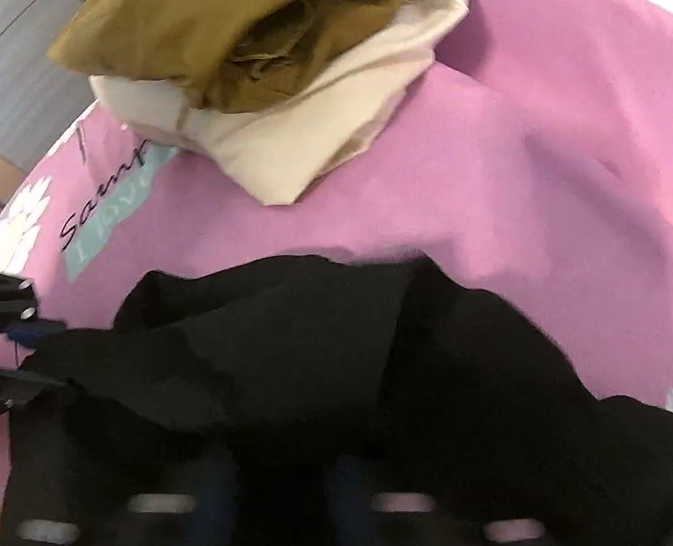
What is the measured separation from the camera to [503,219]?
18.0cm

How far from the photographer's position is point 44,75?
3.058 ft

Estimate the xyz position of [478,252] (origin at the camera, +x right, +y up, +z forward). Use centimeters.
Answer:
(6.9, 1.1, 17.5)

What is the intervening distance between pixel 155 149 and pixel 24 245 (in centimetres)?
19.3

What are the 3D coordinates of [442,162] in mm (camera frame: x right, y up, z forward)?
(59, 61, 199)

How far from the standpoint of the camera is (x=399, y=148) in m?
0.21

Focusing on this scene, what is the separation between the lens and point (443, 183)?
19.5 centimetres

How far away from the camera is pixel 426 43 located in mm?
177

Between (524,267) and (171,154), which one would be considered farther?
(171,154)

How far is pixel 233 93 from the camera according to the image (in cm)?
16.5

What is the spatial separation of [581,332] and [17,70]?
157.1 cm

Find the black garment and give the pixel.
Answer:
[337, 356]

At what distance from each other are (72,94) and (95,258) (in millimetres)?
1320

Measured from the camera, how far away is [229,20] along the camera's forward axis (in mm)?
133

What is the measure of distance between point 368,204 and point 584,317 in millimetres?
122

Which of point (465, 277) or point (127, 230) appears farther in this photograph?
point (127, 230)

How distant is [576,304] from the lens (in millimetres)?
150
